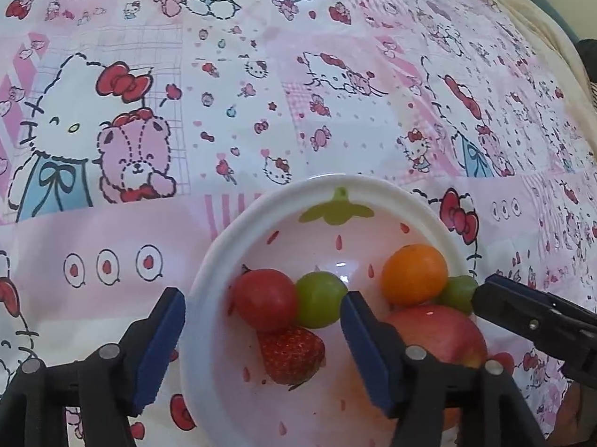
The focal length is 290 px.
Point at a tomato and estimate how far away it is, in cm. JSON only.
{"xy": [265, 299], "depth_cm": 13.2}
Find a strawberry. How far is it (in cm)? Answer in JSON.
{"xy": [290, 355], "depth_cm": 13.1}
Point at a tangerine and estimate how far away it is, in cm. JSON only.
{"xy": [414, 276], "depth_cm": 14.6}
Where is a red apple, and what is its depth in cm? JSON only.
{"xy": [442, 332], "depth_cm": 11.3}
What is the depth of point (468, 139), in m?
0.212
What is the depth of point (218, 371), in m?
0.132
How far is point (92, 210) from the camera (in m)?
0.134
